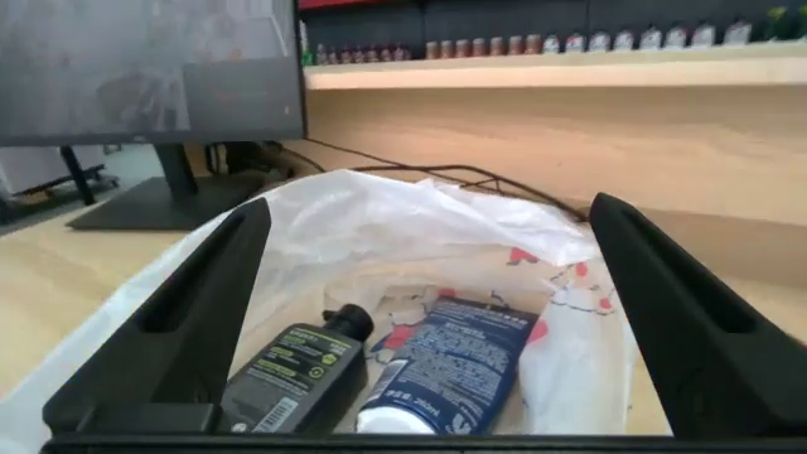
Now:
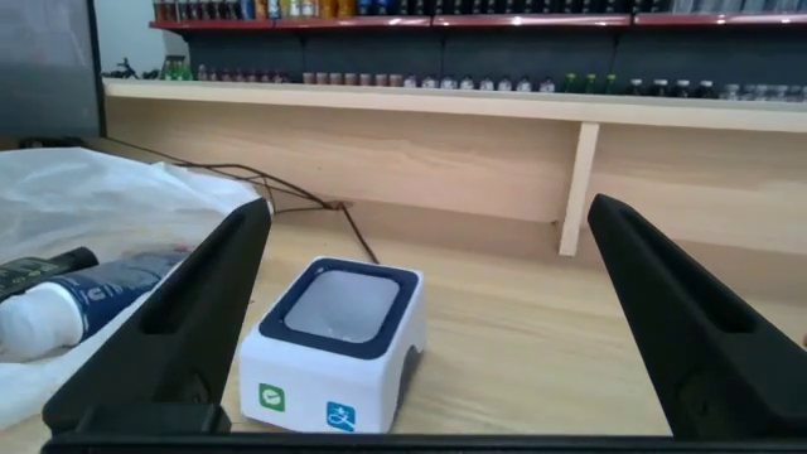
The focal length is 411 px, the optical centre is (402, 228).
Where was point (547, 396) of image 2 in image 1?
out of view
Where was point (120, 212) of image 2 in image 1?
[382, 249]
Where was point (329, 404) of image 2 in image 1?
out of view
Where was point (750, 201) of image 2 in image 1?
out of view
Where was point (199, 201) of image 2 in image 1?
[491, 232]
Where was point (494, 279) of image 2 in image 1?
out of view
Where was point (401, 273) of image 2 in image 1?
out of view
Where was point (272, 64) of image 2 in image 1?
[392, 37]
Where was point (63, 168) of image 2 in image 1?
[328, 199]
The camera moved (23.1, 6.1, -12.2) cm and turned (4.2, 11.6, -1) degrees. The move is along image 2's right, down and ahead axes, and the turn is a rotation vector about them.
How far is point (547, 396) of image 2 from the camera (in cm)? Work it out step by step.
Match in image 1: out of view, so can't triangulate
Estimated depth ~ 29.2 cm
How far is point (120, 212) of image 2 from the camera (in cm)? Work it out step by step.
Match in image 1: (382, 249)
Lens distortion: small
Without the rotation = (382, 249) rotated by (-4.2, -11.6, 1) degrees = (295, 280)
Parallax in x = 295 - 120 = 175 px
Pixels from centre = 295 - 402 = -107 px
Depth = (focal length * move right - pixels from centre * move ahead) / parallax = (411 * 23.1 - (-107) * (-12.2)) / 175 = (9494.1 - 1305.4) / 175 = 8188.7 / 175 = 46.8 cm
